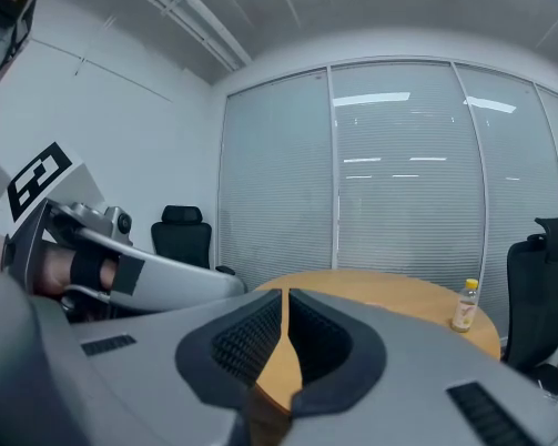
[request] Which is farther from the spot the photo was taken from, the surface at (x=146, y=94) or the surface at (x=204, y=149)? Answer in a sentence.
[reply] The more distant is the surface at (x=204, y=149).
[request] Please report the distance between the lens and the surface at (x=372, y=160). Tell me briefly.
[reply] Around 995mm.
[request] Depth reading at the surface at (x=372, y=302)? Tell me briefly.
[reply] 628mm, roughly.
[request] Depth reading at the surface at (x=254, y=112)? Tell me briefly.
[reply] Estimated at 1336mm.
[request] 600mm — is the surface at (x=151, y=227) closer than that to the camera? Reply YES or NO.
[reply] NO.
[request] distance camera the surface at (x=321, y=193)
Answer in a sentence.
[reply] The depth is 1156mm.
